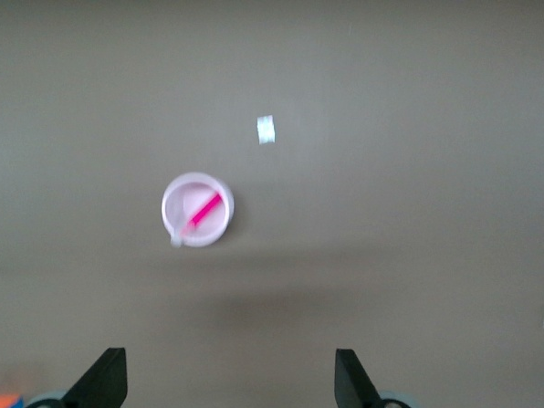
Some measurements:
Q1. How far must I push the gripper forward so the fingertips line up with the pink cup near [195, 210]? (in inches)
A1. 14.7 inches.

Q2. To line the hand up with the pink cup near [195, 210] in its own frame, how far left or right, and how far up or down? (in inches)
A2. Left: 3.1 inches / up: 1.9 inches.

